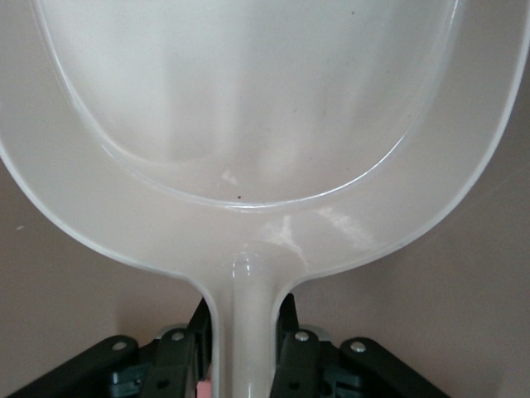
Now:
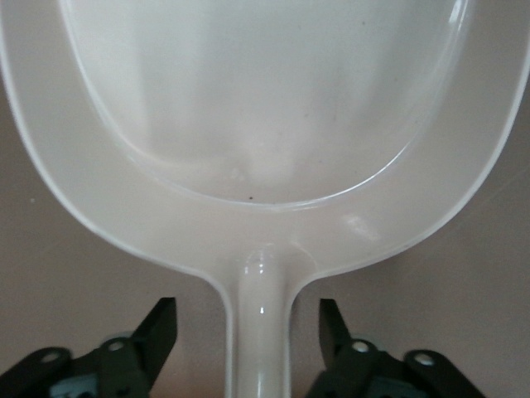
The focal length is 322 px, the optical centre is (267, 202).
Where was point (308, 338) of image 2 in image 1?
[329, 292]
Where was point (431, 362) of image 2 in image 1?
on the gripper
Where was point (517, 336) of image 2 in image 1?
[513, 306]
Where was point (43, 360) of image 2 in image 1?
on the gripper
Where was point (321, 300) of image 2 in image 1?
on the gripper
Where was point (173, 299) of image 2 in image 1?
on the gripper
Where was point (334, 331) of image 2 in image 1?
on the gripper
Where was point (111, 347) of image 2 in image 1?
on the gripper
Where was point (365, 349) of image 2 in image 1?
on the gripper
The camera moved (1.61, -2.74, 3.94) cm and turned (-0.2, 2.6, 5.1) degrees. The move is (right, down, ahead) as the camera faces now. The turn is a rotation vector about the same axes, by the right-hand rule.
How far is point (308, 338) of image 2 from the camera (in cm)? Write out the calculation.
In image 1: (329, 292)
Lens distortion: small
With the camera's turn undone = (329, 292) rotated by (0.2, -2.6, -5.1) degrees = (322, 285)
Disparity in y = 285 - 338 = -53 px
Pixels from centre = 285 - 202 = 83 px
Depth = (focal length × move down - pixels from centre × move ahead) / disparity = (322 × (-2.74) - 83 × 3.94) / (-53) = (-882.28 - 327.02) / (-53) = -1209.3 / (-53) = 22.8 cm
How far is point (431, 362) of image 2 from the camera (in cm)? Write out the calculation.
In image 1: it moves with the camera, so can't triangulate
Depth ≈ 10.0 cm
